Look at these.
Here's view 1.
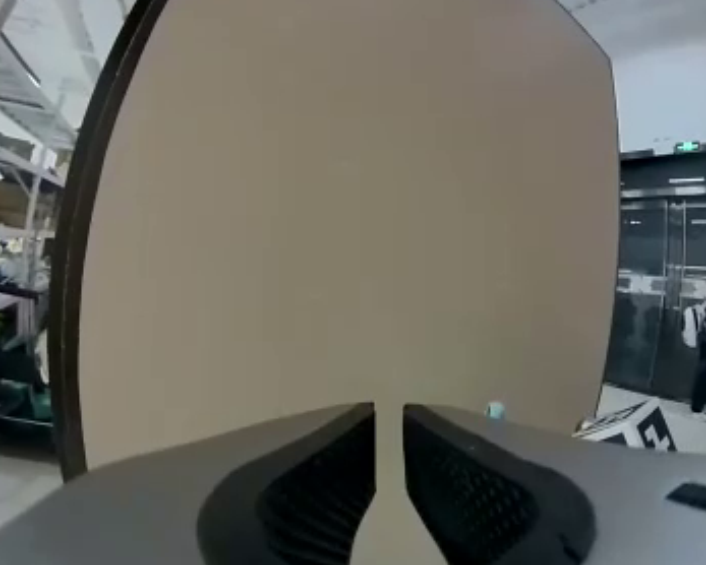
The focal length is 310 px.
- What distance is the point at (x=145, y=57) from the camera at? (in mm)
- 214 millimeters
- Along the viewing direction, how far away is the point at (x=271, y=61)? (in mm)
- 255 millimeters
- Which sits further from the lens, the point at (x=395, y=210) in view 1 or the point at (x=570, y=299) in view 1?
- the point at (x=570, y=299) in view 1
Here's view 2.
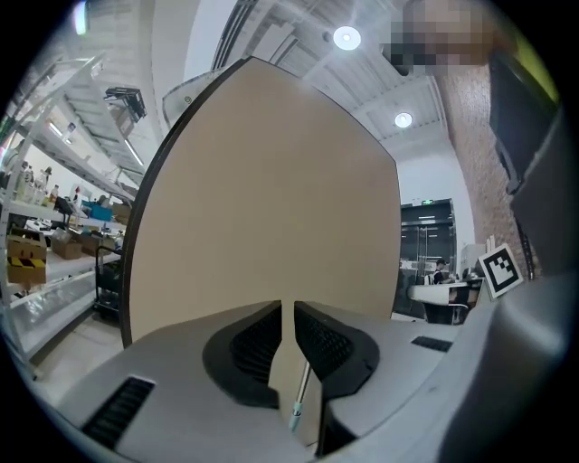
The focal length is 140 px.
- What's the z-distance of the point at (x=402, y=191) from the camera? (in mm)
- 3073 millimeters
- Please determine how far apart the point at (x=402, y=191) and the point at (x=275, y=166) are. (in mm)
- 4302 millimeters
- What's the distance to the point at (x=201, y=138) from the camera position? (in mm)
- 214 millimeters
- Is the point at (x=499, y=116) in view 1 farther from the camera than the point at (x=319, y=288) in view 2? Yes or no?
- yes
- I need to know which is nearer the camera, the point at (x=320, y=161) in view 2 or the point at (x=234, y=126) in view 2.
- the point at (x=234, y=126) in view 2
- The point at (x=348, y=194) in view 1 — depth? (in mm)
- 299 millimeters
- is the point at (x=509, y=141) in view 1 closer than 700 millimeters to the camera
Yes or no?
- yes
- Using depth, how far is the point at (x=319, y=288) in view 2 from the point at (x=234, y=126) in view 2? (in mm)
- 424 millimeters
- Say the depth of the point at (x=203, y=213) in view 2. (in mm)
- 213 millimeters
